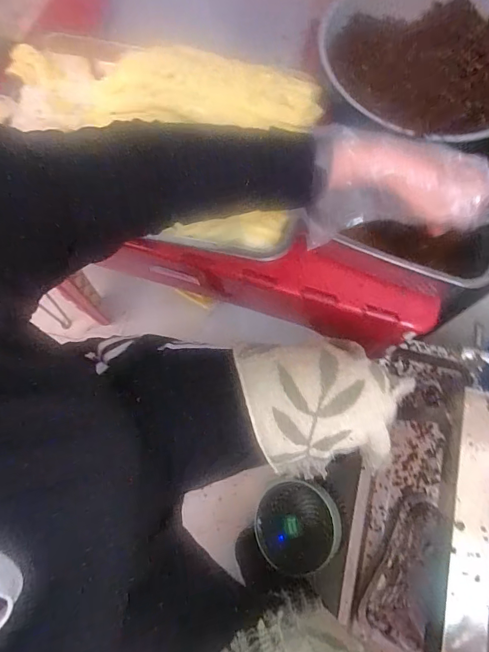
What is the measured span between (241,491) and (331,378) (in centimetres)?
50.2

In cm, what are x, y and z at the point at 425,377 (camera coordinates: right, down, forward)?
(30.1, 8.5, 62.1)

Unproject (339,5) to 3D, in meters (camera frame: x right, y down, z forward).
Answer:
(0.125, -0.410, 0.490)

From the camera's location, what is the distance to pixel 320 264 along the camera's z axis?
453 mm

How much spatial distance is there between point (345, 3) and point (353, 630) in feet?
2.690

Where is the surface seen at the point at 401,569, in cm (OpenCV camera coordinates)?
(23.5, 35.9, 56.4)

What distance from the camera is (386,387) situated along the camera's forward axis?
0.431 m

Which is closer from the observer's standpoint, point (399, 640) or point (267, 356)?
point (267, 356)

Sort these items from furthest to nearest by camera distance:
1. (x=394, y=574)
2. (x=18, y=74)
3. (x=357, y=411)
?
1. (x=394, y=574)
2. (x=18, y=74)
3. (x=357, y=411)

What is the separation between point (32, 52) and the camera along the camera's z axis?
0.514 meters

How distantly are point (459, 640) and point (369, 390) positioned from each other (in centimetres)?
30.4

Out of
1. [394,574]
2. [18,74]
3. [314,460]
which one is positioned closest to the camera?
[314,460]

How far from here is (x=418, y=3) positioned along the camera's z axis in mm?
500

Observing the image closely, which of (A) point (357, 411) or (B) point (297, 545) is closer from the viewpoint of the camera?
(A) point (357, 411)

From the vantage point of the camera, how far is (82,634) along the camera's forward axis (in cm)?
42.2

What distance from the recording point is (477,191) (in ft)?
1.052

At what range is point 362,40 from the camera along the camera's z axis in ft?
1.681

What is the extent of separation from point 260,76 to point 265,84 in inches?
0.42

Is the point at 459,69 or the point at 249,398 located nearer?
the point at 249,398

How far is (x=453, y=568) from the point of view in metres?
0.361

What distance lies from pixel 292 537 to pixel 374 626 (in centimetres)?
15.5

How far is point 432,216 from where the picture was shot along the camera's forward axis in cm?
33.9

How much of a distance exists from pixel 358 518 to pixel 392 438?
13.0 cm
